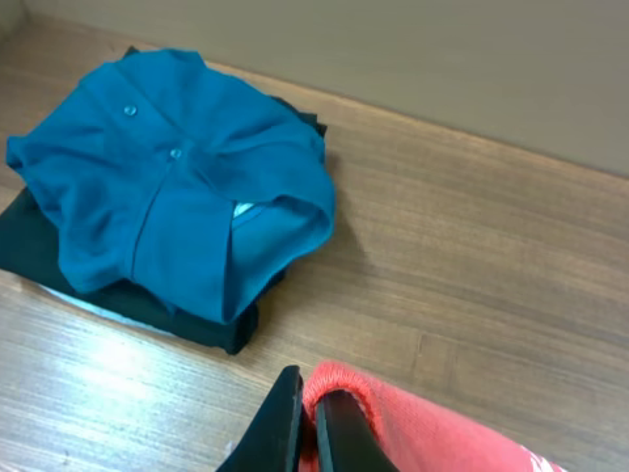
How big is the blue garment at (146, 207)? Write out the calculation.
Actual size: about 23.5 cm
Endpoints: (66, 274), (274, 102)
Size in the image = sqrt((274 - 66)^2 + (274 - 102)^2) = 270 px
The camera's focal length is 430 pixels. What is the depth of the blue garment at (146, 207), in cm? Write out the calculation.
Depth = focal length * actual size / size in the image = 430 * 23.5 / 270 = 37.4 cm
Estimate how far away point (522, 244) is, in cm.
47.4
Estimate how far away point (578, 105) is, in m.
0.472
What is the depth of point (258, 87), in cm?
56.8
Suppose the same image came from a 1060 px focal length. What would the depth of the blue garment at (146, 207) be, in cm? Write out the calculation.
Depth = focal length * actual size / size in the image = 1060 * 23.5 / 270 = 92.3 cm
